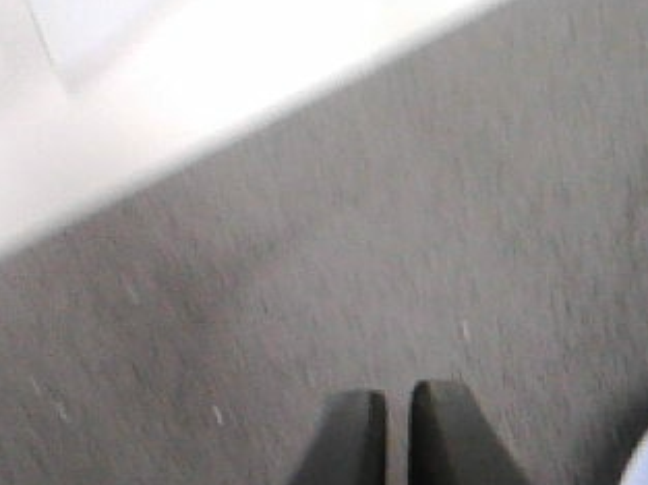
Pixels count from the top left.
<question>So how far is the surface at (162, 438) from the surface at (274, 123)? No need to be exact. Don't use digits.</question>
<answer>two hundred millimetres</answer>
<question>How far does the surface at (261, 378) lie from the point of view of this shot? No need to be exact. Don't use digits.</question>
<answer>five hundred seventeen millimetres</answer>
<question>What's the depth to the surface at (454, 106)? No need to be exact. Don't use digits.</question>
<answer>six hundred one millimetres</answer>
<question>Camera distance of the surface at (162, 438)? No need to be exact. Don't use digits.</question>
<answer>five hundred seven millimetres</answer>
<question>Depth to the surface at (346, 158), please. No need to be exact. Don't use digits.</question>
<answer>five hundred eighty-eight millimetres</answer>
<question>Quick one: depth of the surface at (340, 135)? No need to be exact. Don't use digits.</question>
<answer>five hundred ninety-nine millimetres</answer>
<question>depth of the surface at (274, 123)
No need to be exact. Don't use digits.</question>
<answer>six hundred ten millimetres</answer>
